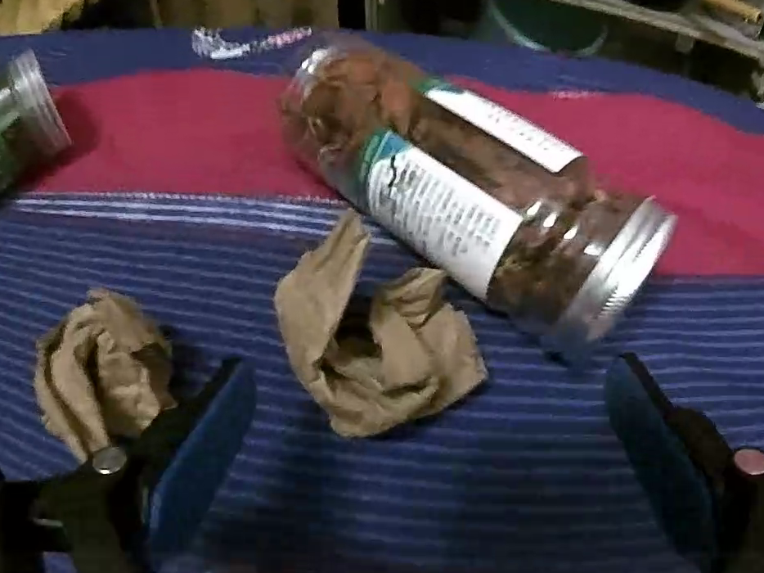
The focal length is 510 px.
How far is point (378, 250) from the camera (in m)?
0.18
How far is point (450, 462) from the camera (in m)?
0.14
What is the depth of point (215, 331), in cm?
15.7
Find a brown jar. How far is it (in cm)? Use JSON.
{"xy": [478, 188], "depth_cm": 14.3}
